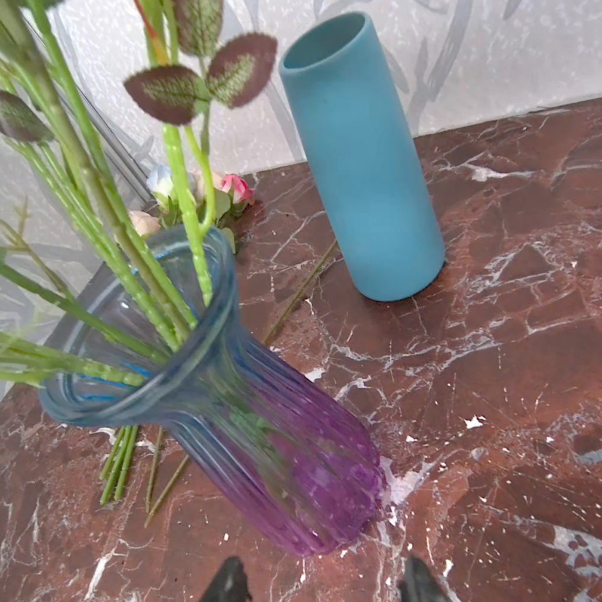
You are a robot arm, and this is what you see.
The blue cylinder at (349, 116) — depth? 28.3 centimetres
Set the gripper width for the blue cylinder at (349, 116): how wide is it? 8.2 centimetres
